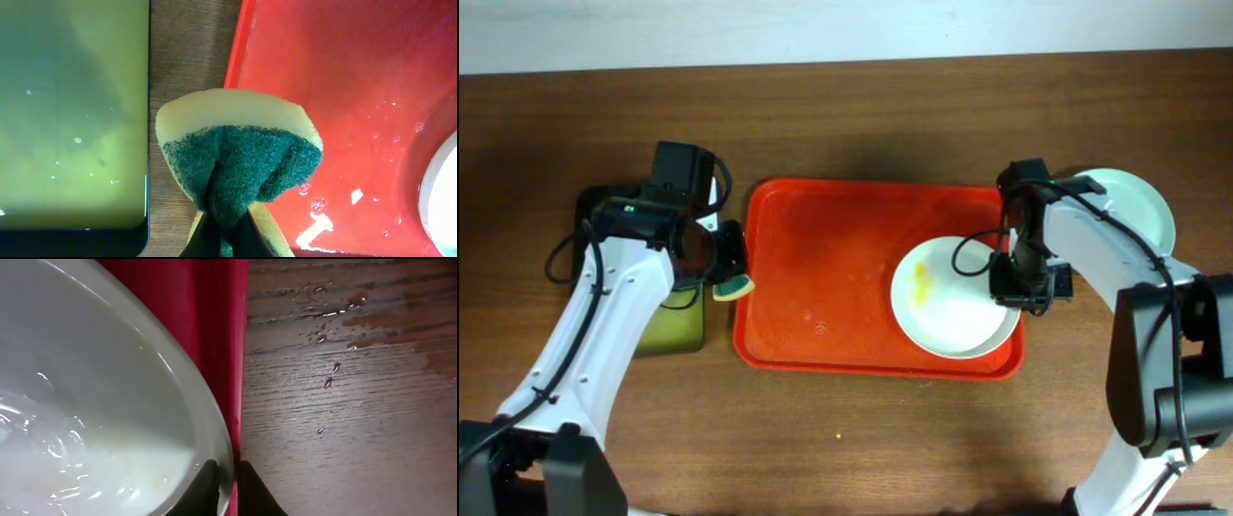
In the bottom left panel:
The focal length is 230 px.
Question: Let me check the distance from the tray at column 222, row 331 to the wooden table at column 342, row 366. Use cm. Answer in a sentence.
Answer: As the crow flies, the tray at column 222, row 331 to the wooden table at column 342, row 366 is 5.4cm.

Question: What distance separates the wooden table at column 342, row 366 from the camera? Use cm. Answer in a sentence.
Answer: Measured from the camera, the wooden table at column 342, row 366 is 9.7cm away.

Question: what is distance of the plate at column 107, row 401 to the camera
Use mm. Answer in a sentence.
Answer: Relative to the camera, the plate at column 107, row 401 sits at a depth of 90mm.

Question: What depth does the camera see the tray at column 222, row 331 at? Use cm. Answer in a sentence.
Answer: The tray at column 222, row 331 sits 8.1cm from the camera.

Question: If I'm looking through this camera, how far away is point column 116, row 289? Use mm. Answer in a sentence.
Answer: The camera is separated from point column 116, row 289 by 73mm.

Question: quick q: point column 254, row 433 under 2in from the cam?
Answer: No.

